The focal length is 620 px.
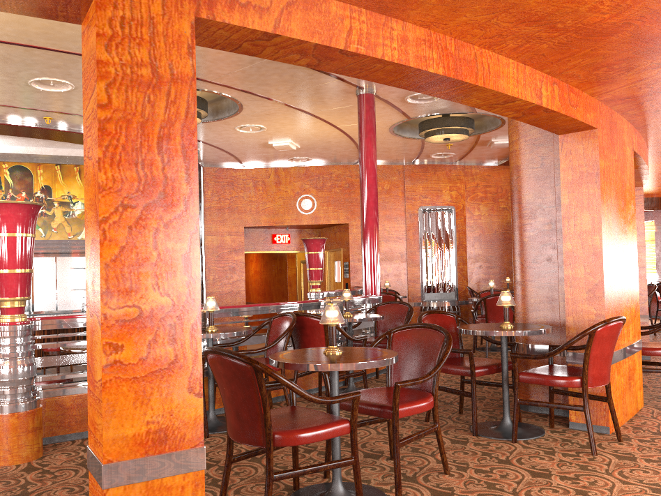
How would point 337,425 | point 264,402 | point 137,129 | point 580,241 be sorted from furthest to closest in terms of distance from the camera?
point 580,241 > point 337,425 > point 264,402 > point 137,129

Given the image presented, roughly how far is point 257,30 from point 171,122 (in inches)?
20.6

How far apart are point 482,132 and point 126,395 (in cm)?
837

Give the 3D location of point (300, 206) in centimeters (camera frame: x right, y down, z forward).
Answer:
(-57, -78, 1167)

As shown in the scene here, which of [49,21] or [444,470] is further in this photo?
[49,21]

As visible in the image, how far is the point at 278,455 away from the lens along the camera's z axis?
3.81 m

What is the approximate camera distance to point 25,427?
3.81 m

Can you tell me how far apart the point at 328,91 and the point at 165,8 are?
5087 mm

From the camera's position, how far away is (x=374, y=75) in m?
2.94

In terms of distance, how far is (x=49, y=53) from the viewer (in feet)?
18.6

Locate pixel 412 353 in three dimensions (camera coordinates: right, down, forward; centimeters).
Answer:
(48, 61, 360)

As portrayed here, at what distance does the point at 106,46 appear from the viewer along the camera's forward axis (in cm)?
204

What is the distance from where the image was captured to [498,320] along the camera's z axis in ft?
25.8

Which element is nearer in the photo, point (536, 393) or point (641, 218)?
point (536, 393)

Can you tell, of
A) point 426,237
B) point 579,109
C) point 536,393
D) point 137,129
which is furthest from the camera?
point 426,237

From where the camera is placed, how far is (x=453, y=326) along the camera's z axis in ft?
15.9

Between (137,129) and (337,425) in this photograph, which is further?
(337,425)

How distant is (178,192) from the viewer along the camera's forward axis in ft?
7.04

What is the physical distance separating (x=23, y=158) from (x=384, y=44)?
9.45 meters

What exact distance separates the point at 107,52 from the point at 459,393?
3.25 m

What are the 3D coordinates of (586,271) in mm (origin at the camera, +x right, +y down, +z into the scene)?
(1749, 163, 4249)

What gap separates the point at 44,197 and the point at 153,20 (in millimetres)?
9505

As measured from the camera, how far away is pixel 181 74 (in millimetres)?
2173
